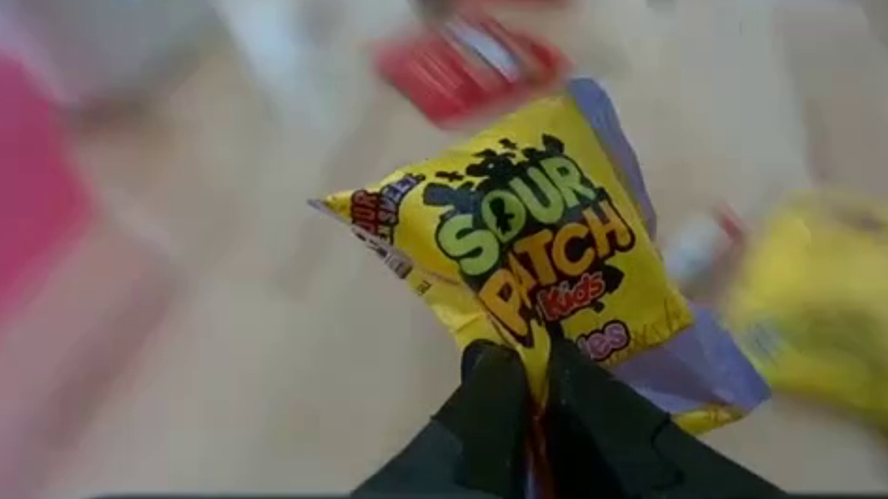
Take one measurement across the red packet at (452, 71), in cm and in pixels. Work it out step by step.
True size ~ 7.3 cm
Opposite edges: (402, 93), (534, 37)
Size in pixels = sqrt((534 - 402)**2 + (93 - 37)**2) = 143 px
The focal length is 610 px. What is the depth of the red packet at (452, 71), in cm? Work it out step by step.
Distance = focal length * true size / size in pixels = 610 * 7.3 / 143 = 31.1 cm
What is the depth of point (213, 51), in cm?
34.9
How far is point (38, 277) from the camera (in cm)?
23.7
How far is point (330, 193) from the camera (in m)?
0.249
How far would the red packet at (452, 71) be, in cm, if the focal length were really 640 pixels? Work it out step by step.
Distance = focal length * true size / size in pixels = 640 * 7.3 / 143 = 32.7 cm
